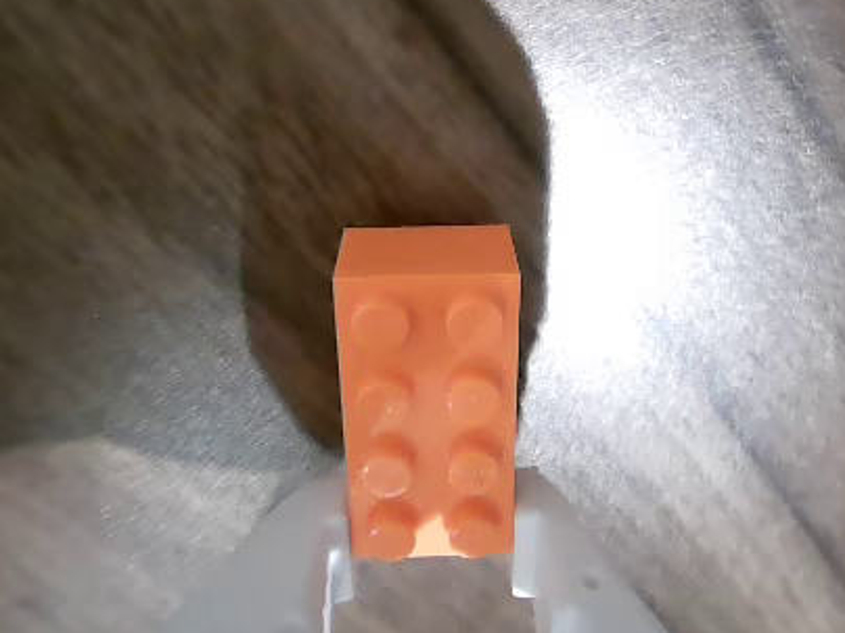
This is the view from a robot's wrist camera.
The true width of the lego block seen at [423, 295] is 2.0 cm.
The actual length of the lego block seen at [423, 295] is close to 4.0 cm.
